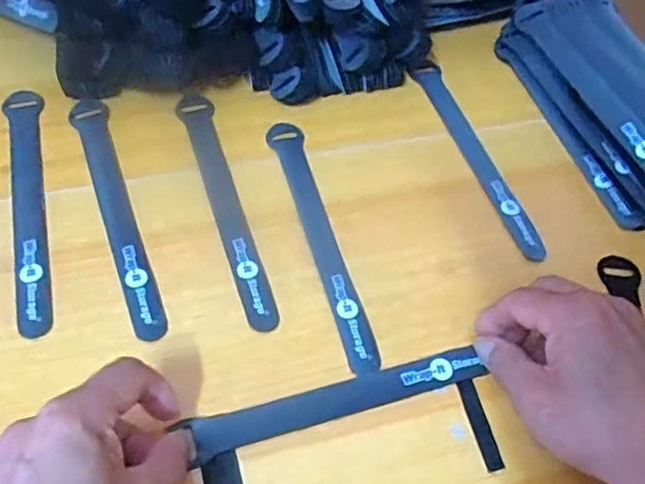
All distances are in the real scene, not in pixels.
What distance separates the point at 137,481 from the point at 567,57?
1.348 feet

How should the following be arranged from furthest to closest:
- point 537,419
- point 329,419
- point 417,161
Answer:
point 417,161 → point 329,419 → point 537,419

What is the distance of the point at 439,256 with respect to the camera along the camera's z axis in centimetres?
40.1

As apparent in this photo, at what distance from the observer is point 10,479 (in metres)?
0.249

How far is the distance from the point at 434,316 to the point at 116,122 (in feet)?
0.874

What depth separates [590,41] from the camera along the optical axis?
469 mm

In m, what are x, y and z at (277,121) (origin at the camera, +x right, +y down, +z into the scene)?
(-0.033, -0.090, 0.464)

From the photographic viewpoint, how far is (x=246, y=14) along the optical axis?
1.481 ft

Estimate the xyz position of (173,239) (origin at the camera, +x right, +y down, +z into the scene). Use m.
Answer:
(-0.097, -0.001, 0.406)

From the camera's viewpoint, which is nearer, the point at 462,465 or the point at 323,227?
the point at 462,465

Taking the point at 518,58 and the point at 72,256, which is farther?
the point at 518,58

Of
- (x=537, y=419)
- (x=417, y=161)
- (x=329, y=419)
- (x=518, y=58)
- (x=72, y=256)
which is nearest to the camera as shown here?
(x=537, y=419)

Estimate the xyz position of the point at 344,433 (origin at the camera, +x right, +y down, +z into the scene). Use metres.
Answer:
(0.012, 0.105, 0.342)

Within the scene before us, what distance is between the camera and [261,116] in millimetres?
467

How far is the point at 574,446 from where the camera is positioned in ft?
0.968

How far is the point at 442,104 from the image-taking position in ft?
1.613

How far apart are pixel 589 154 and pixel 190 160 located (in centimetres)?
29.0

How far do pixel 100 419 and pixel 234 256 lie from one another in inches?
6.07

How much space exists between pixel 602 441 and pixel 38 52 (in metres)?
0.463

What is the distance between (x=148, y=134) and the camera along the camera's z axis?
452 millimetres

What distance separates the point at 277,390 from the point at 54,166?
224 mm

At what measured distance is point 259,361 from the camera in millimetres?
363

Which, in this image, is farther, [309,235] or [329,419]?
[309,235]
